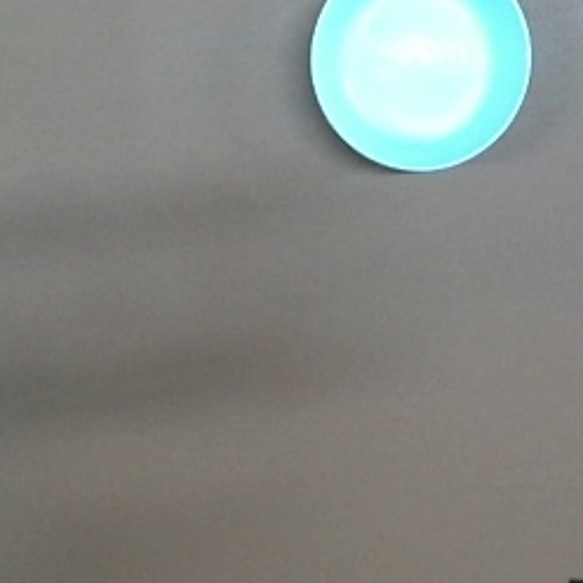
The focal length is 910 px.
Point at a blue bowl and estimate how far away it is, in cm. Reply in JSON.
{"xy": [419, 34], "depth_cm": 52.1}
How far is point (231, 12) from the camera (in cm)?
52.5
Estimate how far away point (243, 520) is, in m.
0.58
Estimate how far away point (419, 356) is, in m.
0.56
